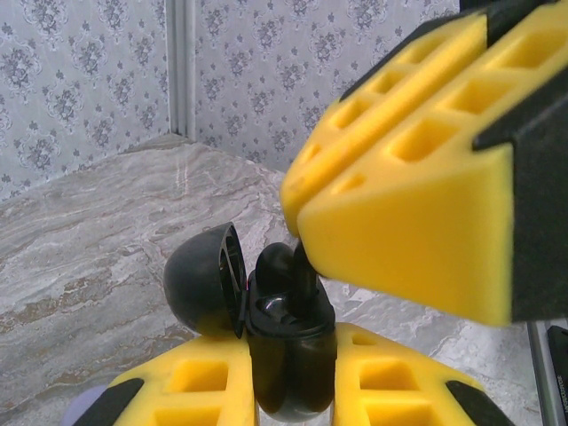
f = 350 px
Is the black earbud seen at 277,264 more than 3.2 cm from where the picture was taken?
Yes.
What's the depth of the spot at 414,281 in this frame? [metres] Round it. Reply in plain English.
The estimated depth of the spot at 414,281 from the camera is 0.06 m.
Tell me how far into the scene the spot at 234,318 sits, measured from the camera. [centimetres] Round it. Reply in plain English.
The spot at 234,318 appears at a camera distance of 7 cm.
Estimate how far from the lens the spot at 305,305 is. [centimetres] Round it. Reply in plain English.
The distance from the camera to the spot at 305,305 is 8 cm.
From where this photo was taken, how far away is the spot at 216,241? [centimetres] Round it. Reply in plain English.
In this image, the depth of the spot at 216,241 is roughly 8 cm.
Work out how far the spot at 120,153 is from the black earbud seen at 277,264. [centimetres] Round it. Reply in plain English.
A straight line from the spot at 120,153 to the black earbud seen at 277,264 would be 66 cm long.
